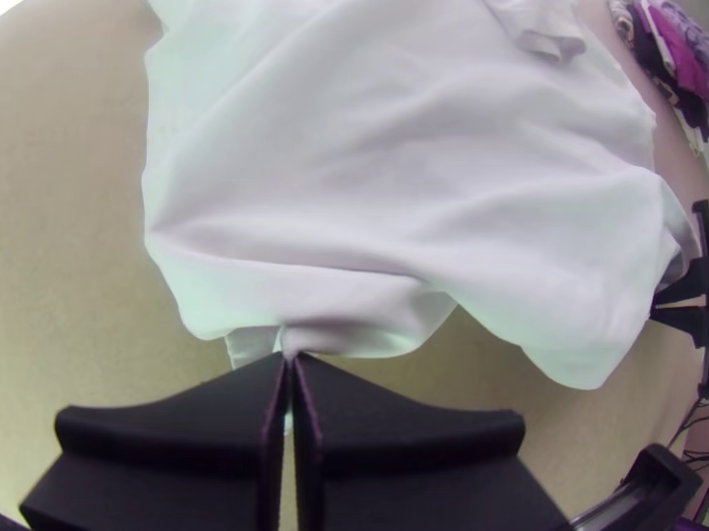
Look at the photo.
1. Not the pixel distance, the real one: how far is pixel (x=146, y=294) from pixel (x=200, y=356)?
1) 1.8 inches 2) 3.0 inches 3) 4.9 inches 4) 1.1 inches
1
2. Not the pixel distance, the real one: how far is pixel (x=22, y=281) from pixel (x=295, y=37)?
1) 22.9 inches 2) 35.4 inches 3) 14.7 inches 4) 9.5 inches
4
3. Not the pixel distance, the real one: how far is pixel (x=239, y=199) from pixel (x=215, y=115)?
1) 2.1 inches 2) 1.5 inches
1
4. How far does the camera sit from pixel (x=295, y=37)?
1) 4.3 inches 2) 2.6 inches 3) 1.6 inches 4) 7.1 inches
4
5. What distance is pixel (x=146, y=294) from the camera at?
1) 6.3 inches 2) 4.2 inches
1
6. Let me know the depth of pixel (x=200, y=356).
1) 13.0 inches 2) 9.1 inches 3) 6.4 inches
3
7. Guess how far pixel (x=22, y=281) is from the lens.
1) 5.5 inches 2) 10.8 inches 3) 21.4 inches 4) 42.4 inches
1
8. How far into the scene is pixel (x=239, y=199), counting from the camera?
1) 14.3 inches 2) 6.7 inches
2
